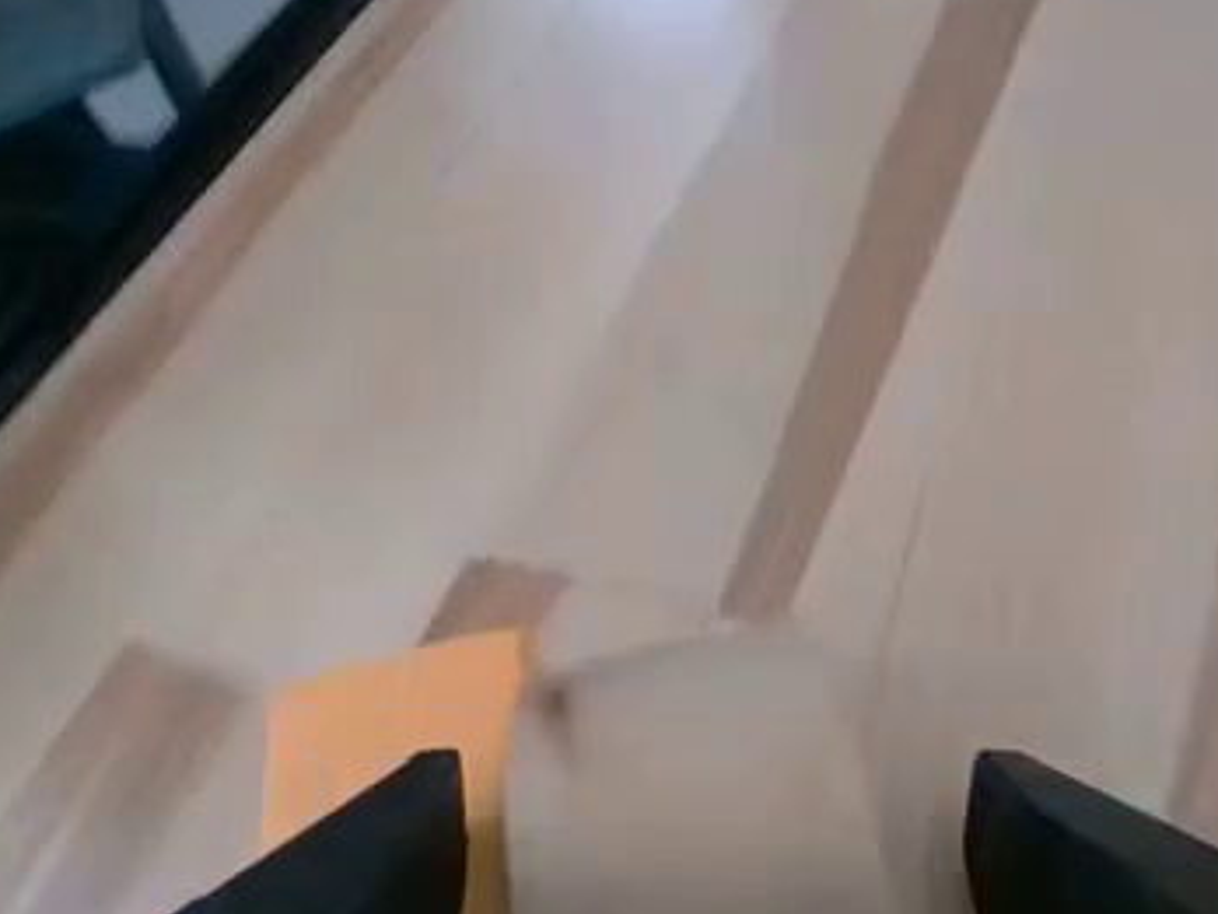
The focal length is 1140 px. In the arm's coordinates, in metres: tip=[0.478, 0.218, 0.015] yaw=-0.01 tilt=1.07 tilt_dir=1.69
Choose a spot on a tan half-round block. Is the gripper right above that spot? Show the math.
Tan half-round block: pixel (712, 866)
Spot straight below the gripper: (719, 807)
Gap right in the image ≈ 0.000 m
Gap up in the image ≈ -0.010 m
Image right, in the arm's axes = (cos(yaw), sin(yaw)) = (cos(-0.01), sin(-0.01)) = (1.000, -0.010)
Image up, in the arm's axes = (-sin(yaw), cos(yaw)) = (0.010, 1.000)
Move = gap right · image right + gap up · image up = 0.000 · (1.000, -0.010) + (-0.010) · (0.010, 1.000) = (0.000, -0.010) m
Goal = tip + move = (0.478, 0.218) + (0.000, -0.010) = (0.478, 0.208) m
Distance to move = √(0.000² + (-0.010)²) = 0.010 m
Lined up (within 0.02 m)? 0.010 < 0.02, so yes
